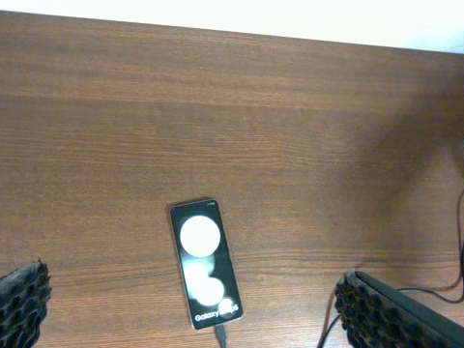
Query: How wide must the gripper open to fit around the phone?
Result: 0.070 meters.
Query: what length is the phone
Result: 0.167 meters.
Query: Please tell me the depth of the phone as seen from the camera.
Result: 0.425 meters.
